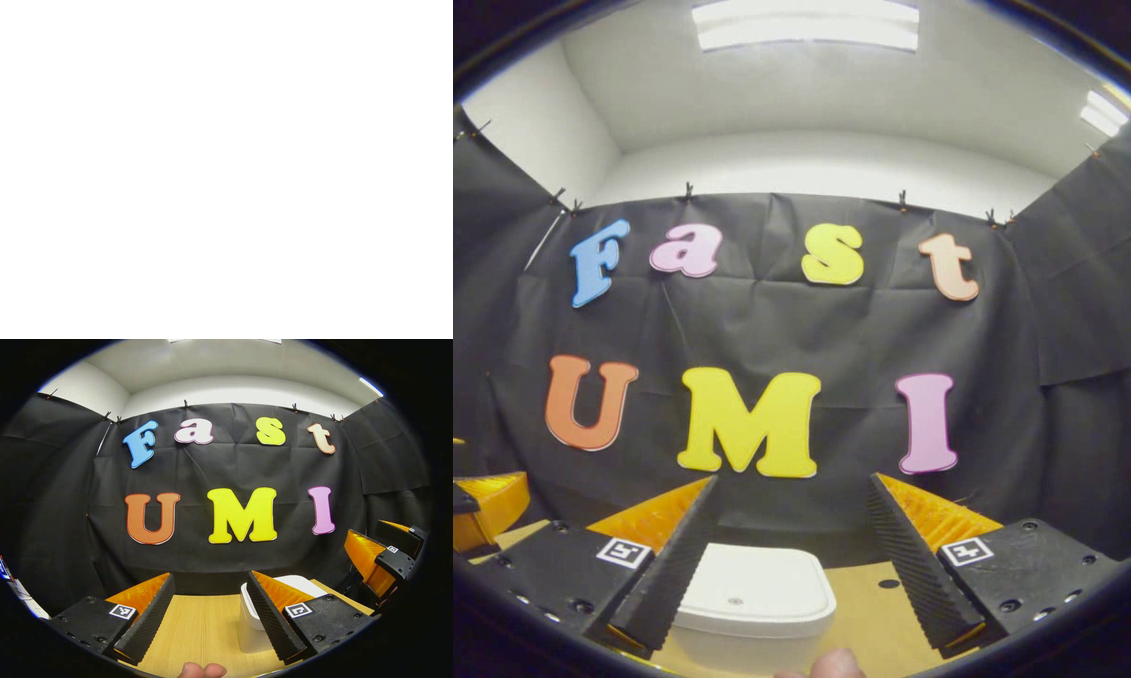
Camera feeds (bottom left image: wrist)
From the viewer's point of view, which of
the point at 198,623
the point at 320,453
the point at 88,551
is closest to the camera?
the point at 198,623

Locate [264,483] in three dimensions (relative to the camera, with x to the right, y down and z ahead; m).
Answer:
(0.185, -0.136, 0.705)

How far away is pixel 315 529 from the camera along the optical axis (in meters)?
0.696

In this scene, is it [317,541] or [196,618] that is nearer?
[196,618]

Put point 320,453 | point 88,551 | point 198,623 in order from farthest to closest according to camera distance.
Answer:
1. point 320,453
2. point 88,551
3. point 198,623

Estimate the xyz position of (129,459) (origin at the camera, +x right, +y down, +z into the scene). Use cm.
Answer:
(-52.0, -31.2, 65.6)

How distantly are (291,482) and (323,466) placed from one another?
0.890 feet

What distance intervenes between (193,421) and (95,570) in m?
1.098

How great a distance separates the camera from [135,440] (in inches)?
25.92

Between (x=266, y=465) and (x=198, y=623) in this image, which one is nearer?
(x=198, y=623)

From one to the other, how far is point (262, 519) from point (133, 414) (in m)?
1.121

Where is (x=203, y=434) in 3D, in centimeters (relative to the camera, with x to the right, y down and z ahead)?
(-11.5, -43.9, 69.4)

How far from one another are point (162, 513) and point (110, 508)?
0.297 meters

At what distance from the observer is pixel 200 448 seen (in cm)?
68.1

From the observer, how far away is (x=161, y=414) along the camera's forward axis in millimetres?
686

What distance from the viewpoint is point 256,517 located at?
0.689 metres

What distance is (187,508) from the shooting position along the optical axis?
2.173ft

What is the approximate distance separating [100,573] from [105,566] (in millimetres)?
82

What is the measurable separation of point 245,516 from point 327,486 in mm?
519

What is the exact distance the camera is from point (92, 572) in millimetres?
496

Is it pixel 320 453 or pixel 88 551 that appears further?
pixel 320 453

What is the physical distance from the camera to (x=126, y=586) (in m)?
0.590

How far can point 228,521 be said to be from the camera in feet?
2.215
